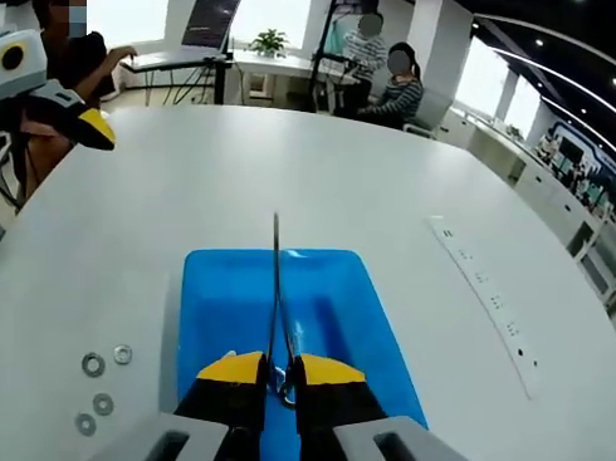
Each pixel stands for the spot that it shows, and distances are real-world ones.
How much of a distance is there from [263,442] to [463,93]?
17.528ft

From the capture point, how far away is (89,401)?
101 millimetres

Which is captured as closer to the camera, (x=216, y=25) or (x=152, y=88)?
(x=216, y=25)

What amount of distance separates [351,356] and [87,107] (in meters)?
0.296

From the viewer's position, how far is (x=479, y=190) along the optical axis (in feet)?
1.825

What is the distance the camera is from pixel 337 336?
0.191m

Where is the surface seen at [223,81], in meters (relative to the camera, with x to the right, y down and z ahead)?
(-0.281, -0.521, 0.780)

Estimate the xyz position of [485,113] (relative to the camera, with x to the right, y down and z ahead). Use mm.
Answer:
(3648, -2340, 4104)

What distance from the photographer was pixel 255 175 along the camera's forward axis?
0.352 m

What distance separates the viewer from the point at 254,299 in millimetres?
195

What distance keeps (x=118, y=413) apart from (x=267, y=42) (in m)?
3.226

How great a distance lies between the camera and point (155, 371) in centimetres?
13.7

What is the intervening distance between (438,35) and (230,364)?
438.0cm

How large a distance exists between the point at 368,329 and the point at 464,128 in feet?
10.011

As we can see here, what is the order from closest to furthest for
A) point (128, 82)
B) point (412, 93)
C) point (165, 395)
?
point (165, 395), point (412, 93), point (128, 82)

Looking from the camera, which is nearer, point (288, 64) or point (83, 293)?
point (83, 293)

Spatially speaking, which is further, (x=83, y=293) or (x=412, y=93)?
(x=412, y=93)

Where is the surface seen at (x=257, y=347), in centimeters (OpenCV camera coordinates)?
(-3.5, 8.3, 17.2)

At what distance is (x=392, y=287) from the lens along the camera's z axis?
0.249 metres

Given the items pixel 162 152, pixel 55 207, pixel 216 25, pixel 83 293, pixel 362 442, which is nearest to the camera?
pixel 362 442

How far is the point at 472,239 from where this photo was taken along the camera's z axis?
14.19 inches

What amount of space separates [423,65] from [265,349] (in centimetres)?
426.8

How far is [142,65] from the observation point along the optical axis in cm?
46.5
